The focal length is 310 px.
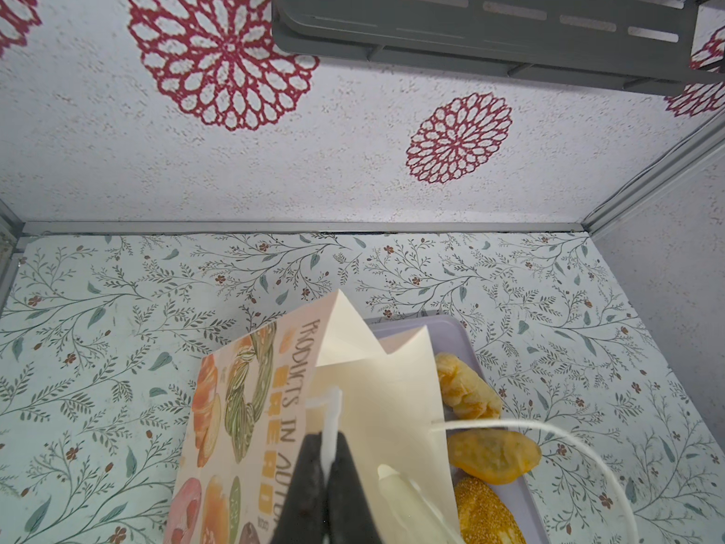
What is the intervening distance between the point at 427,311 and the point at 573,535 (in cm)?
33.6

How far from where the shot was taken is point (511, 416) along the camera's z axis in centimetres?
52.4

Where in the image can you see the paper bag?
(242,430)

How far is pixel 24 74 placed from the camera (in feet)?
1.016

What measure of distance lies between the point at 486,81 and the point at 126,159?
21.01 inches

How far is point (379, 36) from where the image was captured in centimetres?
26.7

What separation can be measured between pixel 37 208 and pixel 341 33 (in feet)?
1.822

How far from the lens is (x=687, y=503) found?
53.7cm

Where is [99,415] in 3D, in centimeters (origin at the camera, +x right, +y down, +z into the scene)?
(-33.8, 17.3, 36.2)

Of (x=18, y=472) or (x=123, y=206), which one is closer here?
(x=18, y=472)

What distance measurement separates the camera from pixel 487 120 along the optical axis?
52.8 centimetres

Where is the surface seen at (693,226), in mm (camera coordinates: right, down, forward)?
(623, -81, 686)

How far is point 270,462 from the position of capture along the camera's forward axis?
12.2cm

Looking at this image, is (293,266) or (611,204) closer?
(293,266)

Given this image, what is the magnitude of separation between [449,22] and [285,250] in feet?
1.247

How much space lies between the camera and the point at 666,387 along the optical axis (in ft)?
2.078

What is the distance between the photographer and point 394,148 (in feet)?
1.742

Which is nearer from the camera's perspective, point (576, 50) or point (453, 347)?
point (576, 50)
